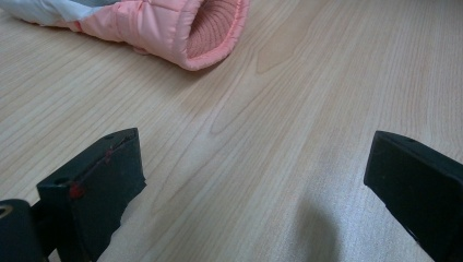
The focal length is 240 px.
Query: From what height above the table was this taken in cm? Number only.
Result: 11.1
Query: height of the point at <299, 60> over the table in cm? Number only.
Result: 0.0
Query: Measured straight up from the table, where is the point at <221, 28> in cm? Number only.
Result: 1.6
